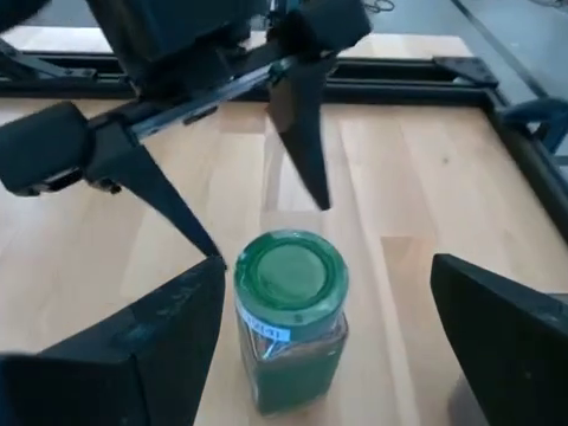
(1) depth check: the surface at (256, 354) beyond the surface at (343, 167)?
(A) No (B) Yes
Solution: (A)
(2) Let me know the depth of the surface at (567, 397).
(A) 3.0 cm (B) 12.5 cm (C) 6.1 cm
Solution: (C)
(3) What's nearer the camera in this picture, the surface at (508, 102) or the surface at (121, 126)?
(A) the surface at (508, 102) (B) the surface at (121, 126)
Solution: (B)
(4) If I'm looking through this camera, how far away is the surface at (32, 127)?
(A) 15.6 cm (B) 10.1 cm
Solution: (A)
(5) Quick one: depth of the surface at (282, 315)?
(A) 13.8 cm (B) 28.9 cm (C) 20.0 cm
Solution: (A)
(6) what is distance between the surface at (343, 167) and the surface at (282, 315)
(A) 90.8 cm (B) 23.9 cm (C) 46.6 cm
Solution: (B)
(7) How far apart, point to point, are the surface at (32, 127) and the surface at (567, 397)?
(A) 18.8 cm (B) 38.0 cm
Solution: (A)
